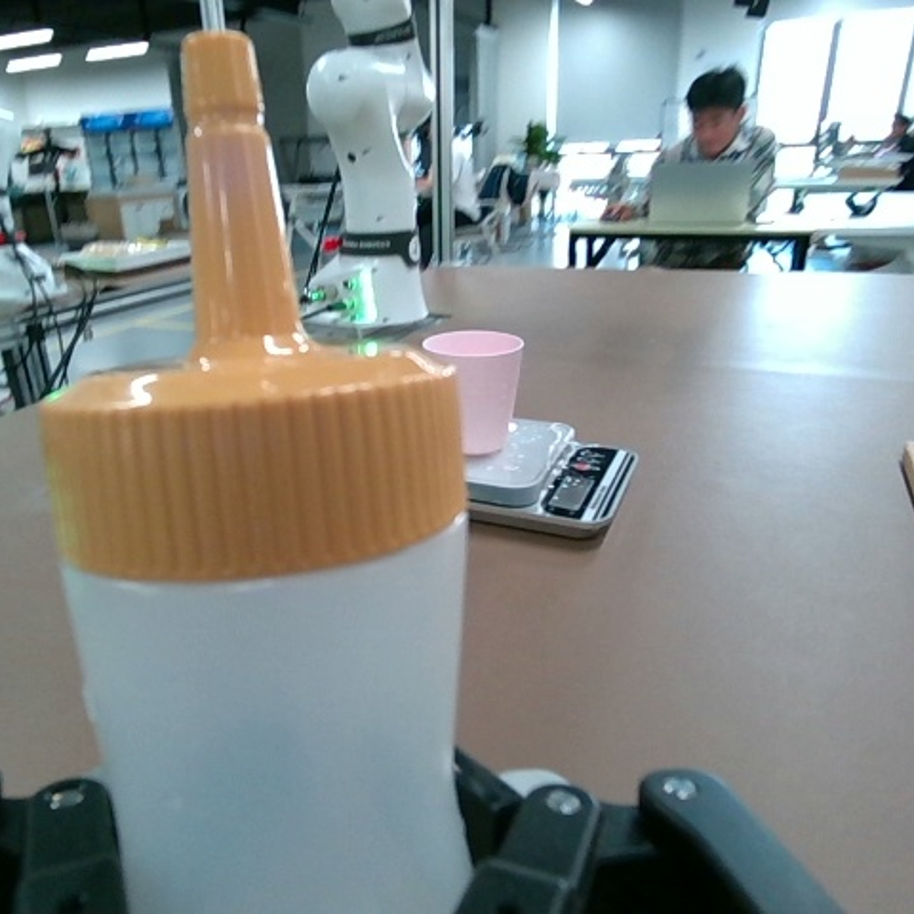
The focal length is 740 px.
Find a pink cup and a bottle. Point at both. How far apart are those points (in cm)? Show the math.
Pink cup: at (486, 357), depth ≈ 52.6 cm
Bottle: at (261, 496), depth ≈ 7.5 cm
Offset across the image ≈ 11.2 cm
Depth offset = 52.6 − 7.5 = 45.1 cm
Straight-line distance = √(offset across the image² + depth offset²) = √(11.2² + 45.1²) = 46.5 cm
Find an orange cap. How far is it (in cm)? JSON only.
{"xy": [278, 456], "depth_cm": 7.4}
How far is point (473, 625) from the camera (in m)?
0.43
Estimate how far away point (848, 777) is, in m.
0.32
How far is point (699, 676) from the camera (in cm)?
38.2
